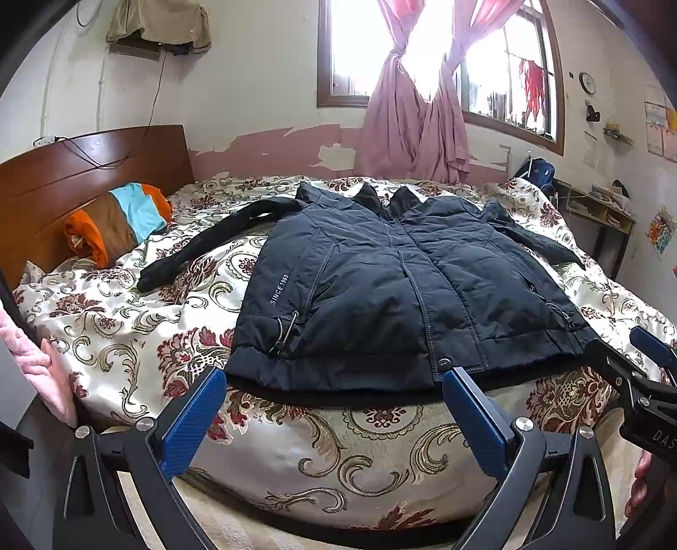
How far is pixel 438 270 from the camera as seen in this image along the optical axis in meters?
0.391

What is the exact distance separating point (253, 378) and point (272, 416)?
4.6cm

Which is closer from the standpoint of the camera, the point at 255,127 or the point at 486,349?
the point at 486,349

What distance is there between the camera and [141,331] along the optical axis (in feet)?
1.007

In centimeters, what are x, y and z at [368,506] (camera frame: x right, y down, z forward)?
(3.2, 20.3, 18.6)

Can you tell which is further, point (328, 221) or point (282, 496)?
point (328, 221)

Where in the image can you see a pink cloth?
[26, 356]

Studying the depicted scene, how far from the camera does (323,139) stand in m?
1.320

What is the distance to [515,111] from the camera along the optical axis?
1103 millimetres

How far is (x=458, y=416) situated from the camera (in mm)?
89

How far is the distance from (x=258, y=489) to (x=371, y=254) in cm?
38.3

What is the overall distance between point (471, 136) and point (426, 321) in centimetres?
154.3

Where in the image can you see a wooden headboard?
(85,178)

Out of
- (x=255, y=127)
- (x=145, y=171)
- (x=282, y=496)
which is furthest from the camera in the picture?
(x=255, y=127)

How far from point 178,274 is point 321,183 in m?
0.849

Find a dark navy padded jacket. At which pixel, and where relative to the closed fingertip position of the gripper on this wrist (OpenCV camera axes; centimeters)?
(394,288), offset (7.6, -4.2, 19.9)

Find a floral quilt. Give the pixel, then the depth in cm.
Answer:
(127, 330), 30.6 cm

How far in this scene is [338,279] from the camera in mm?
353

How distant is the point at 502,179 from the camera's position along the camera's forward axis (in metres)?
1.332

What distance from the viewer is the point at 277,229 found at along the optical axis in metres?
0.467

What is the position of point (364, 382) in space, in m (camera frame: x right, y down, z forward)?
(0.029, 0.087, 0.247)
